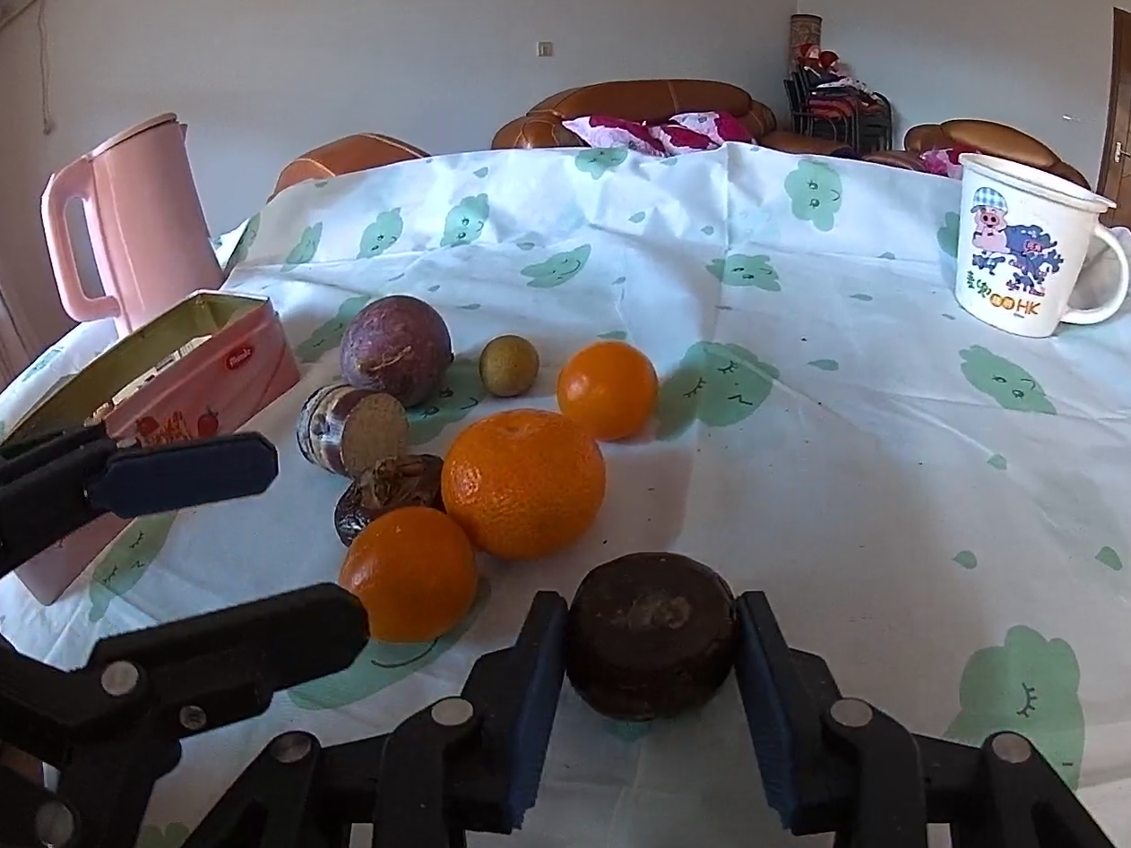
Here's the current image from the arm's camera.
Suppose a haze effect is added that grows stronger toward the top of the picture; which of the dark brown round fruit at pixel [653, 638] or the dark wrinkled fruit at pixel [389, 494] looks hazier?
The dark wrinkled fruit.
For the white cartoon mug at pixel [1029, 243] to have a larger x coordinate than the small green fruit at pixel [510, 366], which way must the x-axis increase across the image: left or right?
Right.
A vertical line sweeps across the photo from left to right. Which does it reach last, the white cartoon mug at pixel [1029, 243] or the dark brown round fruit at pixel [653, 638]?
The white cartoon mug.
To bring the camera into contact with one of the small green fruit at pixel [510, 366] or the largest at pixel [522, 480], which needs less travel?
The largest.
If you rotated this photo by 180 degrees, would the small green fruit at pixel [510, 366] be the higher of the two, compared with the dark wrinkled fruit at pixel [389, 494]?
No.
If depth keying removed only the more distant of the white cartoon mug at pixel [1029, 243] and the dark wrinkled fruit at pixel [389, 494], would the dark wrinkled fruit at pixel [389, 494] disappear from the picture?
No.
